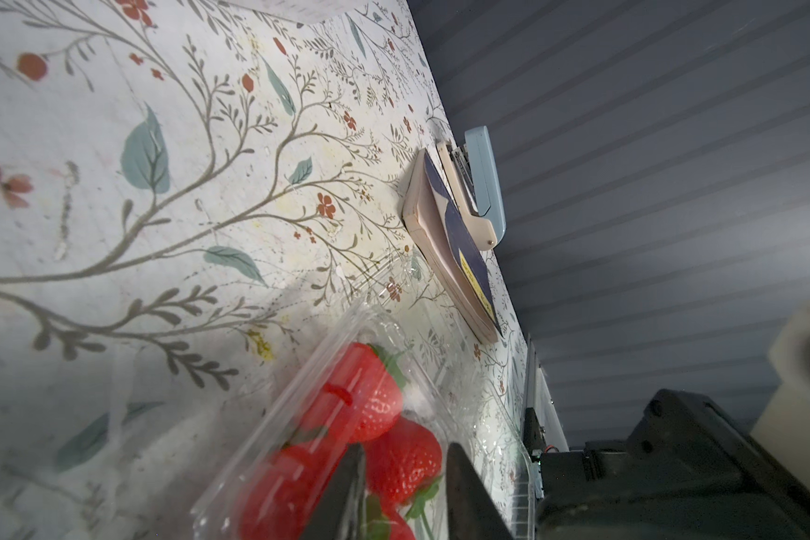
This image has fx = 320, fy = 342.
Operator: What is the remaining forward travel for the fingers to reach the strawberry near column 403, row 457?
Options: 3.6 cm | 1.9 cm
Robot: 1.9 cm
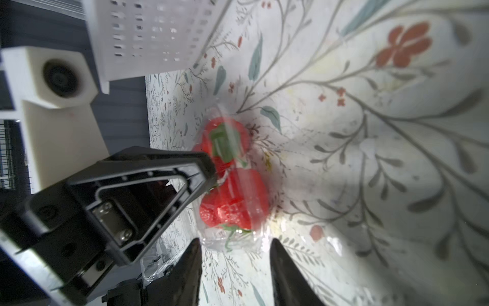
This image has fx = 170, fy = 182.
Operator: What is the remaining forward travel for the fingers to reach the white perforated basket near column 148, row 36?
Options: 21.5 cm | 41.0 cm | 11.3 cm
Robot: 11.3 cm
